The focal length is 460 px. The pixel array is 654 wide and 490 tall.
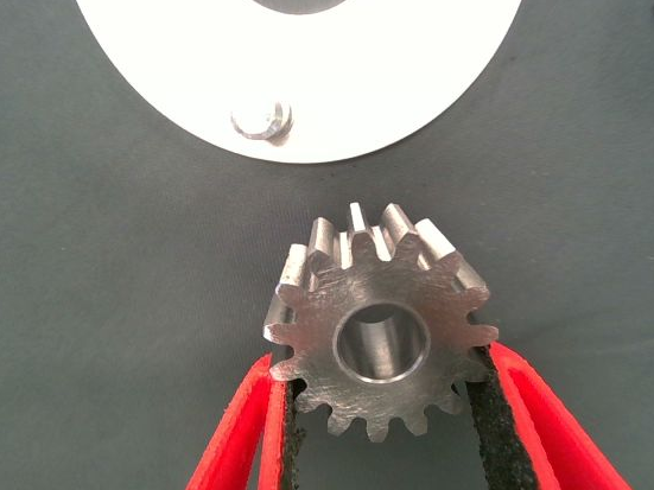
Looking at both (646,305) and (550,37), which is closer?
(550,37)

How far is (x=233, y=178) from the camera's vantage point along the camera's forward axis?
6.10 inches

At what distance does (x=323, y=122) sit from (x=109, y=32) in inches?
2.71

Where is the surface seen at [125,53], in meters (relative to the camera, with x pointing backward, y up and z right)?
(-0.139, 0.058, -0.061)

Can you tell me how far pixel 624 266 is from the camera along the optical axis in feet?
0.54

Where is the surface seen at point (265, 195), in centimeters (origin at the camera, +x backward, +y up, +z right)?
(-15.6, 1.7, -2.1)

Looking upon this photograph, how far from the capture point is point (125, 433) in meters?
0.18

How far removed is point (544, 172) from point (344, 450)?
0.13 metres

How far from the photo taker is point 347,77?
140 mm

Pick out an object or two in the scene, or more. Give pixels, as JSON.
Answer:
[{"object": "planetary gear", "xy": [375, 319]}]

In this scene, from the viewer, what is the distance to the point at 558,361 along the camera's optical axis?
0.570 feet

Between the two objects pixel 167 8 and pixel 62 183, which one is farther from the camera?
pixel 62 183

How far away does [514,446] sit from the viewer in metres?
0.07

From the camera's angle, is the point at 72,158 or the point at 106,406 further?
the point at 106,406

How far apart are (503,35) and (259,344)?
5.23 inches

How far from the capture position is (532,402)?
7.6 cm

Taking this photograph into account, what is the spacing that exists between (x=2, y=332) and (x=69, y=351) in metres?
0.03

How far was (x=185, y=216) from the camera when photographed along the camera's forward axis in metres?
0.16
